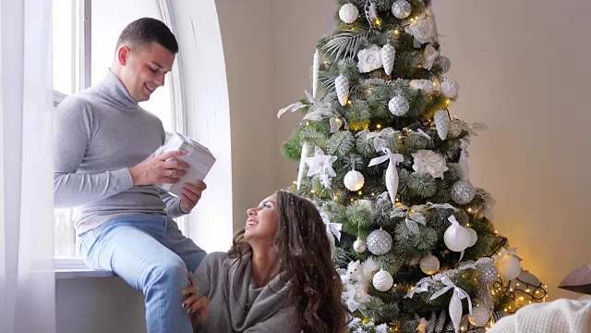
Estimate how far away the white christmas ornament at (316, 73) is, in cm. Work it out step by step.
Edge pixels: (317, 48), (313, 97)
Physical size: about 19.5 cm
Size in pixels = sqrt((317 - 313)^2 + (97 - 48)^2) = 49 px
Focal length: about 800 px
Depth = focal length * physical size / size in pixels = 800 * 19.5 / 49 = 318.4 cm
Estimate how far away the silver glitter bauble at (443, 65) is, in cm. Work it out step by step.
Edge pixels: (446, 56), (439, 72)
Physical size: about 6.6 cm
Size in pixels = sqrt((446 - 439)^2 + (72 - 56)^2) = 17 px
Depth = focal length * physical size / size in pixels = 800 * 6.6 / 17 = 310.6 cm
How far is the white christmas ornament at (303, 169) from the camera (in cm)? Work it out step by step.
Edge pixels: (306, 142), (299, 189)
Physical size: about 18.6 cm
Size in pixels = sqrt((306 - 299)^2 + (189 - 142)^2) = 48 px
Depth = focal length * physical size / size in pixels = 800 * 18.6 / 48 = 310.0 cm
